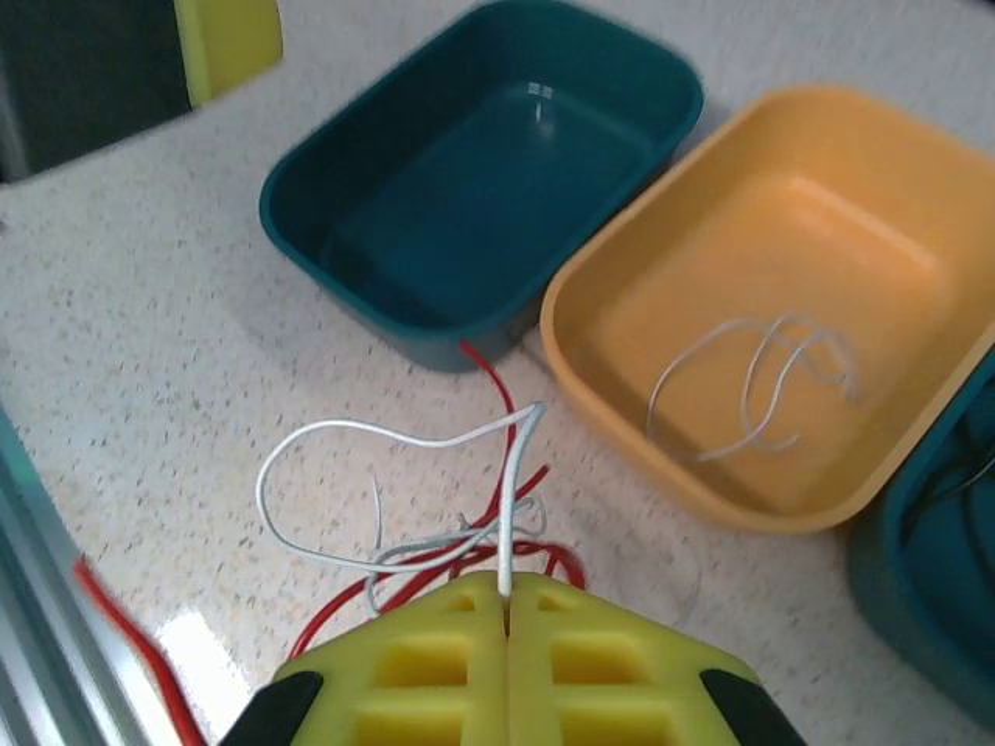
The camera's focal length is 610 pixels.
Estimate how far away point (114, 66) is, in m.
0.11
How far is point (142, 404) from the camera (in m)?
0.34
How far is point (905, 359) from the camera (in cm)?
32.3
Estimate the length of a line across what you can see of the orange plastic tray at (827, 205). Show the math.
Real size: about 16.5 cm
Edge pixels: (662, 178), (933, 420)
Size in pixels = sqrt((933 - 662)^2 + (420 - 178)^2) = 363 px
